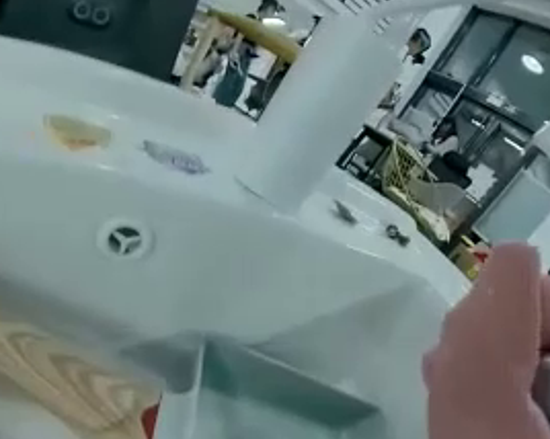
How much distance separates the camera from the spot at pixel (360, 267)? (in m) 0.252 meters
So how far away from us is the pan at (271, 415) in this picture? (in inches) 8.5 inches
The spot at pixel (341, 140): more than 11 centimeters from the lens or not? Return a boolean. true
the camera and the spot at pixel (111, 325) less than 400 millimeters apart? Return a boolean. true
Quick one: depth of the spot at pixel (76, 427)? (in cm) 9.2 centimeters
